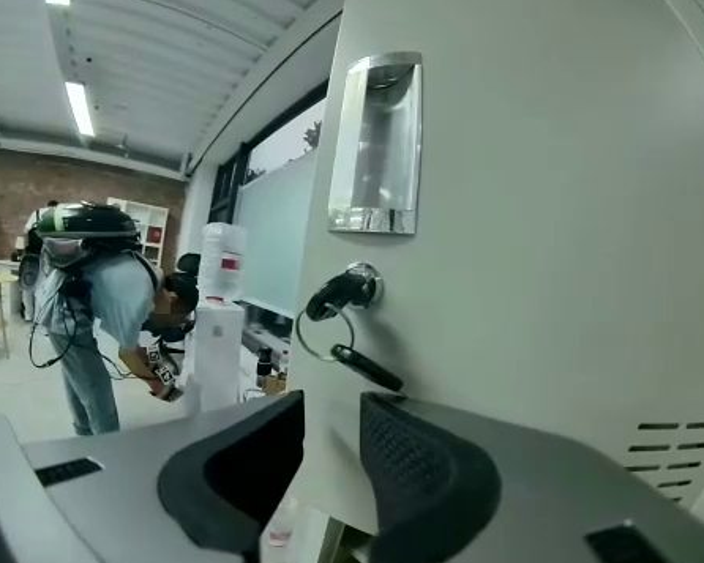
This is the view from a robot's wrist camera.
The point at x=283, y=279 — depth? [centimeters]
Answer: 182.6 cm
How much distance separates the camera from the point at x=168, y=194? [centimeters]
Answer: 344.6 cm
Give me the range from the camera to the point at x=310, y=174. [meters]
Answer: 1.672 m
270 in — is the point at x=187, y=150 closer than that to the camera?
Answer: yes
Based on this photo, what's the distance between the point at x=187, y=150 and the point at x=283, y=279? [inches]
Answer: 135.8 in
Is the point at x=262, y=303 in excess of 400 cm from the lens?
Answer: no
